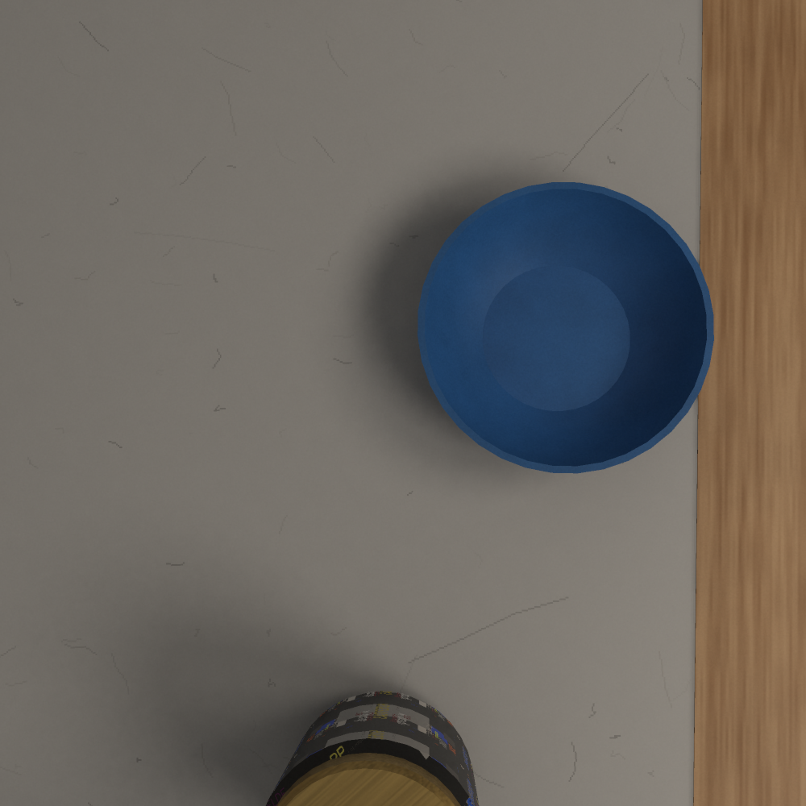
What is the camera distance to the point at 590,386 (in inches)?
18.02

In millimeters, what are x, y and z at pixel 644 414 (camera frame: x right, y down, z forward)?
(104, 5, 440)

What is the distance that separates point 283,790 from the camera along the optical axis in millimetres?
348

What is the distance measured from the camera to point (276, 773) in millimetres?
447

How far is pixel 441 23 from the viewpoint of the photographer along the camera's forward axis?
1.580ft

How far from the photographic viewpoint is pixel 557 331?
46.1 cm

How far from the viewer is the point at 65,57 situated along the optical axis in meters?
0.484

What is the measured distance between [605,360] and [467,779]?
191 mm

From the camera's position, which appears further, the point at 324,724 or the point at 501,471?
the point at 501,471

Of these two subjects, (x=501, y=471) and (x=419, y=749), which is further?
(x=501, y=471)

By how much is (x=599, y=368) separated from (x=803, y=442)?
0.097 m

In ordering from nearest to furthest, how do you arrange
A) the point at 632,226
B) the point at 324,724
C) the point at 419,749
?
1. the point at 419,749
2. the point at 324,724
3. the point at 632,226

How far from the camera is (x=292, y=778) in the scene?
34.8 cm

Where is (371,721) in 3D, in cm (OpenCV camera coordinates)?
(-1.2, 11.8, 37.9)

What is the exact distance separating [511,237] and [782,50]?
15.8cm

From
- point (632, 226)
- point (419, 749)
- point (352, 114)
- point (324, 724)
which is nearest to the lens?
point (419, 749)

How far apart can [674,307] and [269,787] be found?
27.4 cm

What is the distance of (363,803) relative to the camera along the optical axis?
33.0cm

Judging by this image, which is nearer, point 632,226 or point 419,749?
point 419,749

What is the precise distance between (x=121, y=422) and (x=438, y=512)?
0.150 metres

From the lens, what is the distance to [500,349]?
1.511 feet

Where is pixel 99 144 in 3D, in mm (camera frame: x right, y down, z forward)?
(-142, -121, 479)

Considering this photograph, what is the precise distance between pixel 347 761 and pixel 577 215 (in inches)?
9.77
